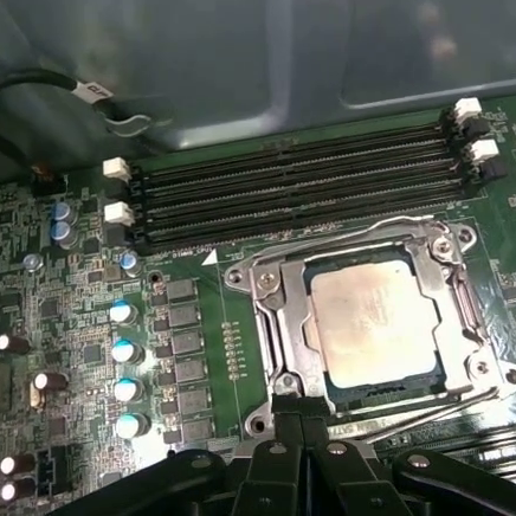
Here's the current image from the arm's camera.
Would the cpu have a smaller row number than the thin metal lever in an image array where row 0 is the top?
A. no
B. yes
B

To drag the thin metal lever away from the centre of the photo, which way should it be pulled, right or left?
A. left
B. right
B

Which side edge, left or right, could the cpu reach with the shorter sideways trip?
A. left
B. right
B

If you covered the left half of this photo with your hand, would most of the cpu still be visible?
A. no
B. yes
B

If you stood in front of the camera, facing it, which way, left or right, would you turn your head to look straight at the thin metal lever?
A. right
B. left
B

